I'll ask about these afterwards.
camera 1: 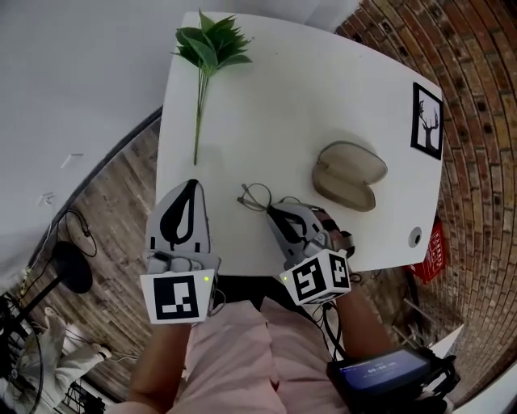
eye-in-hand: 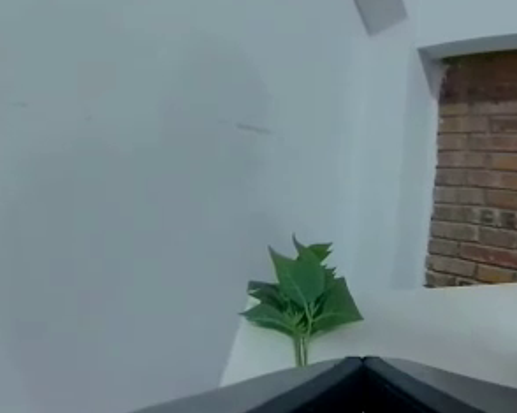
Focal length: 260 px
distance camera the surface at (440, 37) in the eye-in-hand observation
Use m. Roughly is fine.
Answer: 0.59
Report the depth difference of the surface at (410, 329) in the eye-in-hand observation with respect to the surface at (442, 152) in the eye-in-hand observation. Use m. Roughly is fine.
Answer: -0.42
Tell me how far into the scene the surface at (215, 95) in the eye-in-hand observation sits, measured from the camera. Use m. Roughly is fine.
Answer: 0.52
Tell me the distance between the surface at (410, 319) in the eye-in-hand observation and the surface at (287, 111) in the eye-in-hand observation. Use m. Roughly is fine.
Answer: 0.52
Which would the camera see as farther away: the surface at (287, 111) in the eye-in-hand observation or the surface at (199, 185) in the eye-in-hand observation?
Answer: surface at (287, 111) in the eye-in-hand observation
